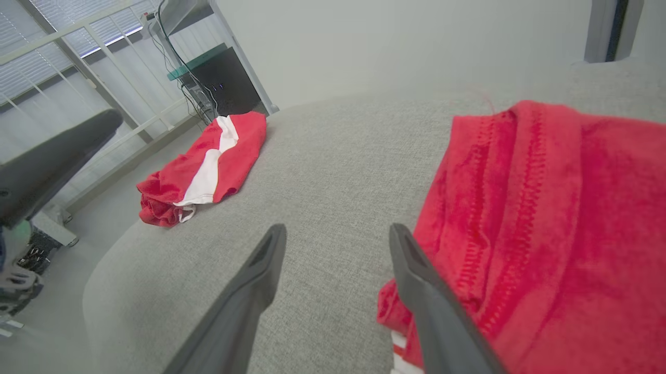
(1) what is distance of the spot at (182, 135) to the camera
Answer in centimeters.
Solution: 284.8cm or so.
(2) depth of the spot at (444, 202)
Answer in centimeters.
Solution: Close to 10.7cm.
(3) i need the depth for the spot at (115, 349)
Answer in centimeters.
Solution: Estimated at 20.8cm.
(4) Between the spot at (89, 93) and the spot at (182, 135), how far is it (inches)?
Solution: Around 33.4in.
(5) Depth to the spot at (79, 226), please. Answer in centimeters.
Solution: Around 229.9cm.
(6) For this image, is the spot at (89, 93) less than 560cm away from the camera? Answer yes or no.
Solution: yes
